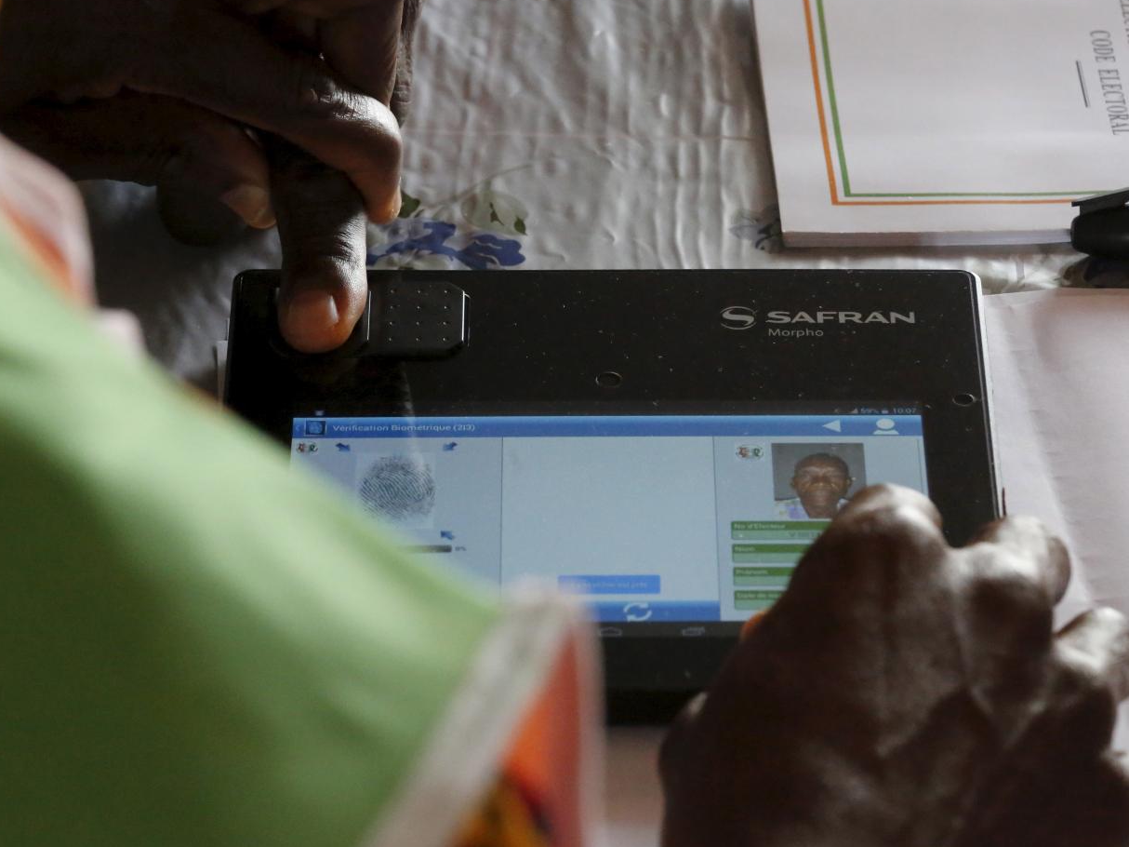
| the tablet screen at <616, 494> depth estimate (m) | 0.51 |
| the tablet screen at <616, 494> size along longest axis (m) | 0.15 |
